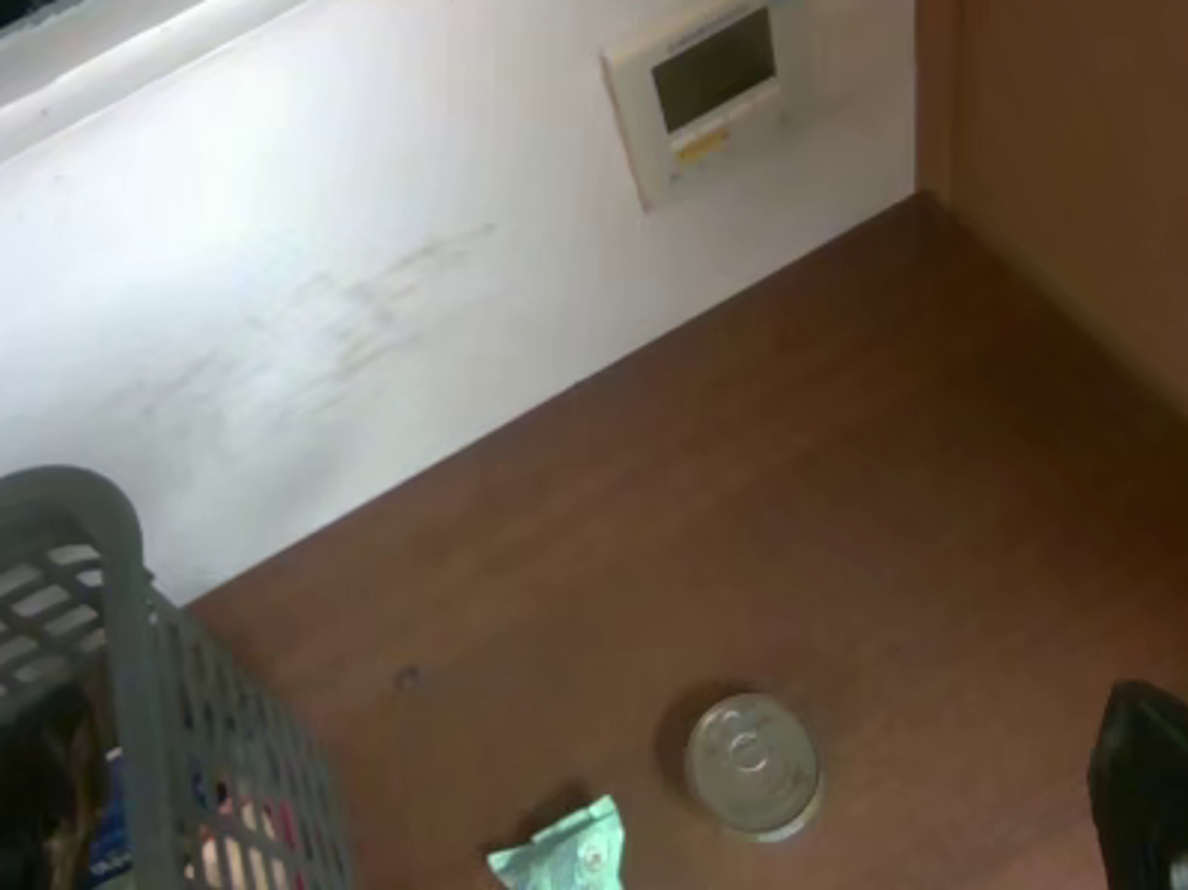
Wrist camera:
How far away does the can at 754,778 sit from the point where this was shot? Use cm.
It's about 53.0 centimeters away.
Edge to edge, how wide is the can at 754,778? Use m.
Around 0.077 meters across.
